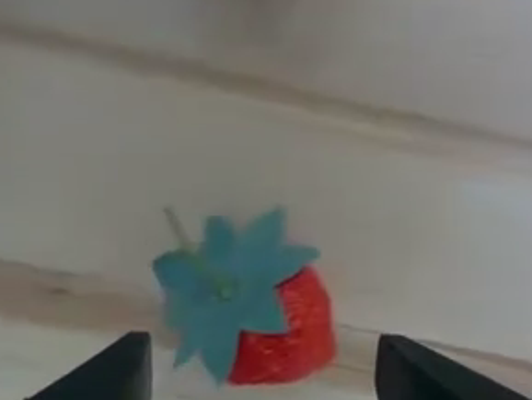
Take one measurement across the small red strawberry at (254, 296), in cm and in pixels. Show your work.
True size ~ 4.4 cm
Opposite edges: (164, 296), (328, 296)
Apparent size = 328 - 164 = 164 px
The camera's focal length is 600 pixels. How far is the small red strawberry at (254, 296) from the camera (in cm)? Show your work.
Depth = focal length * true size / apparent size = 600 * 4.4 / 164 = 16.1 cm
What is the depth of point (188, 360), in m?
0.167
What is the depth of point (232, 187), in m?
0.151
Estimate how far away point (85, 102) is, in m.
0.146
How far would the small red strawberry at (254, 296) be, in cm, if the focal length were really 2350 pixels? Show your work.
Depth = focal length * true size / apparent size = 2350 * 4.4 / 164 = 63.0 cm
